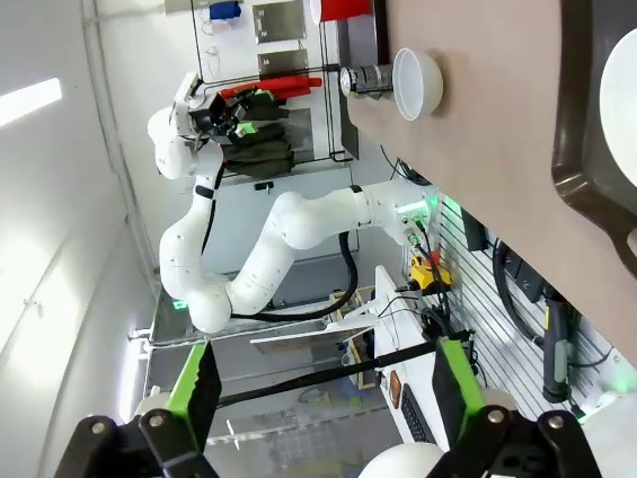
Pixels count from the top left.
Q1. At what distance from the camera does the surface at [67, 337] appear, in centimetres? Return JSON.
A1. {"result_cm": 234.5}

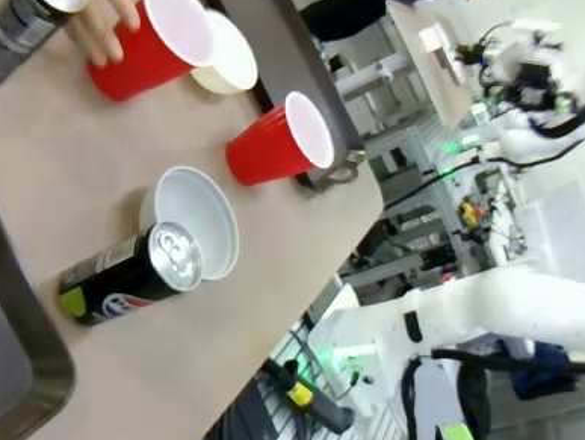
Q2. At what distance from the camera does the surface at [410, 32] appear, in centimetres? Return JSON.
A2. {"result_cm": 217.7}

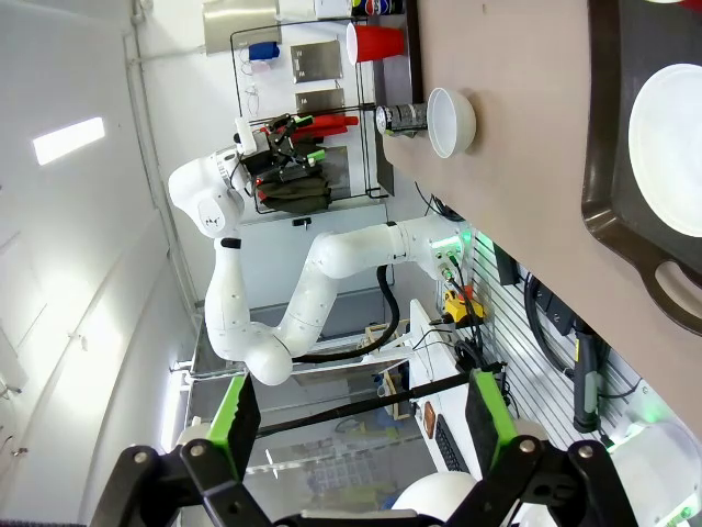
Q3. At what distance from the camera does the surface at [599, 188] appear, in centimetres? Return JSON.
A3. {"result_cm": 32.9}

